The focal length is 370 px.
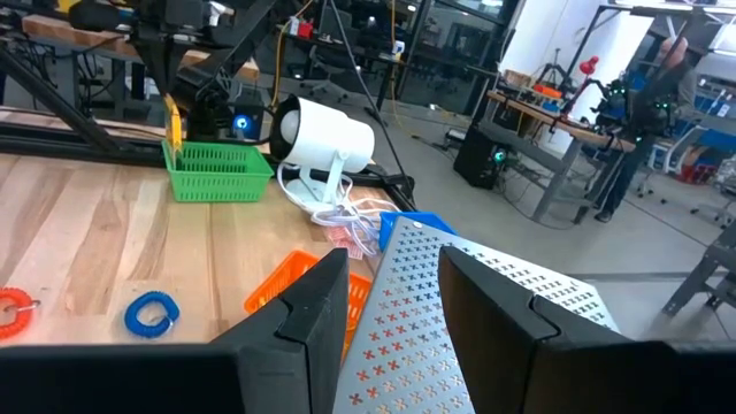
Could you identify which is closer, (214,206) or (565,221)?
(214,206)

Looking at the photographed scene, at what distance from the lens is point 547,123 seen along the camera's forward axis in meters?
3.102

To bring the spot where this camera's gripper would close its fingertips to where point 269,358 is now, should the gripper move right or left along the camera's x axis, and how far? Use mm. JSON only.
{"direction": "left", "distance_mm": 22}

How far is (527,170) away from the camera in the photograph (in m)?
3.511

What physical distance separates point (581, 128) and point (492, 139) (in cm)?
72.8

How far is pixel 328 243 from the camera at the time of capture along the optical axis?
1.885ft

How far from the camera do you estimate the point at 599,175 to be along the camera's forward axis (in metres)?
3.445

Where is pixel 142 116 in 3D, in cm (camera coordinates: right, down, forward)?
(-151.6, -60.3, 251.4)

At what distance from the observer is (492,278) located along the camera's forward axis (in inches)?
3.31

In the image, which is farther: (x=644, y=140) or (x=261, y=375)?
(x=644, y=140)

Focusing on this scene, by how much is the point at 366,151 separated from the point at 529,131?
3.390 metres

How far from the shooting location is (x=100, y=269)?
404 mm

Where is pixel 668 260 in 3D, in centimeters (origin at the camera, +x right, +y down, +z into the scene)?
(280.1, 50.6, 342.2)

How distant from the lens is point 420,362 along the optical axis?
0.810ft

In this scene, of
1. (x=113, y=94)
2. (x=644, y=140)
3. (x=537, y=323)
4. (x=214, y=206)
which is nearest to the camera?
(x=537, y=323)

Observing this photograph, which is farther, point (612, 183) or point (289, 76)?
point (289, 76)

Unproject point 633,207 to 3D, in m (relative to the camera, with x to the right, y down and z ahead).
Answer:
(3.339, 0.022, 4.631)

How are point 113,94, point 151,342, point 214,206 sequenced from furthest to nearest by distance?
point 113,94
point 214,206
point 151,342

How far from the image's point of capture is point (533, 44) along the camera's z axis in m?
4.074

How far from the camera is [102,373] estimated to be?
34 millimetres

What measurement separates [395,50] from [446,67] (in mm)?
968

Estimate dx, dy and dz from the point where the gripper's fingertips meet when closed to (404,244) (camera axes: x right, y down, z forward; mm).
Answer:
(27, 20, 262)

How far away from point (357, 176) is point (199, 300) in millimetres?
440

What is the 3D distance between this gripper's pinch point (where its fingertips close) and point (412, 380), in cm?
15.5

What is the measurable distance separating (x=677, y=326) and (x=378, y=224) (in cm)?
283.4

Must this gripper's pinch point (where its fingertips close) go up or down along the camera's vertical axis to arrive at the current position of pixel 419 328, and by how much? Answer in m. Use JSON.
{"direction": "down", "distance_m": 0.072}

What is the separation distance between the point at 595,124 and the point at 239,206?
3534mm
